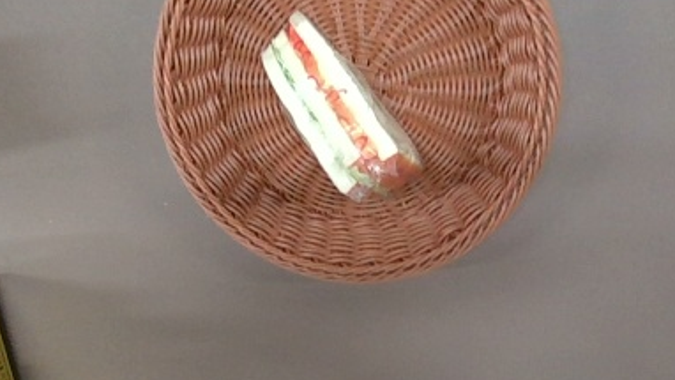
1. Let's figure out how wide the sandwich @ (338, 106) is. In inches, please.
It's about 2.2 in across.
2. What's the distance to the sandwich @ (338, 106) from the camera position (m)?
Roughly 0.458 m from the viewpoint.
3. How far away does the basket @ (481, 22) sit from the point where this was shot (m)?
It's 0.513 m away.
